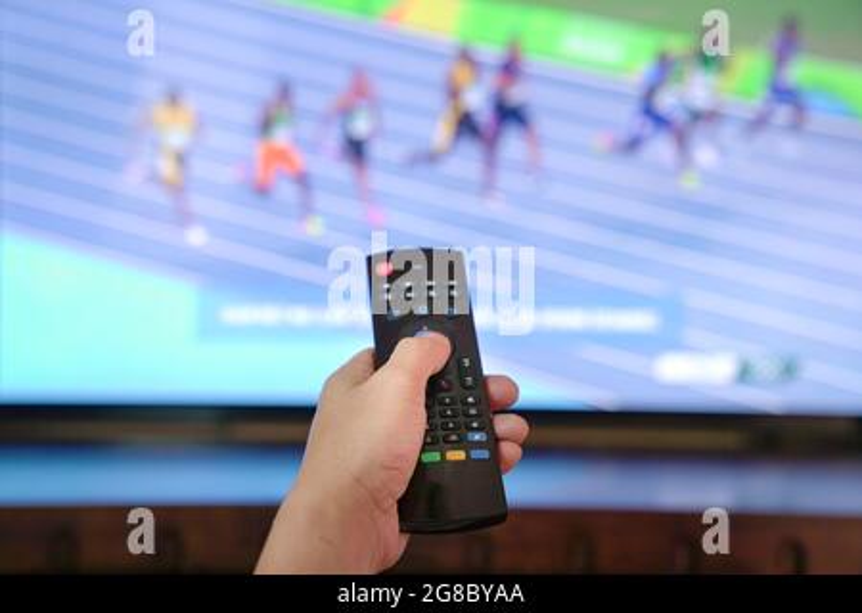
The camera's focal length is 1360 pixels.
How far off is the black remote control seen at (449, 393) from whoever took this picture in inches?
29.3
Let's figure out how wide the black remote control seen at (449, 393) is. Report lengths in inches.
2.3
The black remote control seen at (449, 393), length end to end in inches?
6.1
